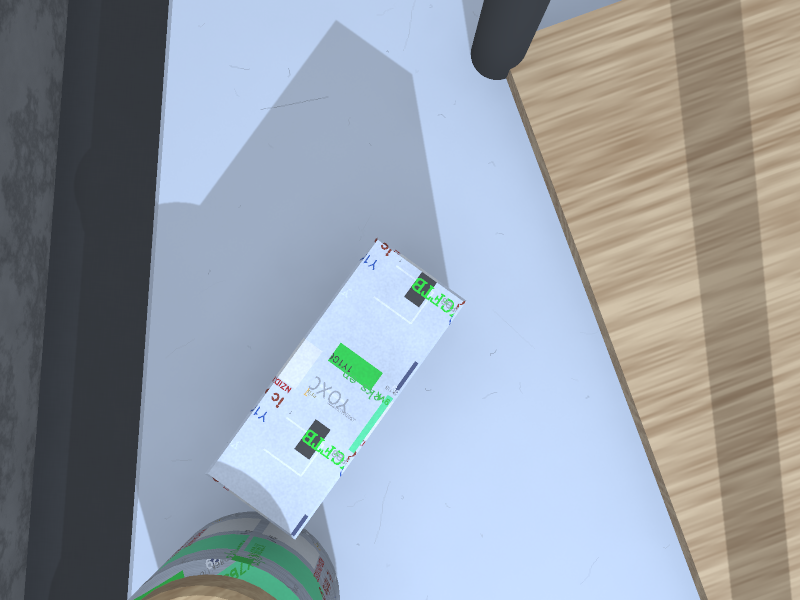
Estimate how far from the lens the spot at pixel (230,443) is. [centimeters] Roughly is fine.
I'd estimate 26 centimeters.

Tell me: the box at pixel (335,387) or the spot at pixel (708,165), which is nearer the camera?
Should be the box at pixel (335,387).

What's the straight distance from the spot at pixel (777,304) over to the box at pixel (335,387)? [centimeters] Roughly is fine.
~17 centimeters

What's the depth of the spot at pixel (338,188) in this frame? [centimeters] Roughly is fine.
About 33 centimeters.

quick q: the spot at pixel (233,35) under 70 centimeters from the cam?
Yep

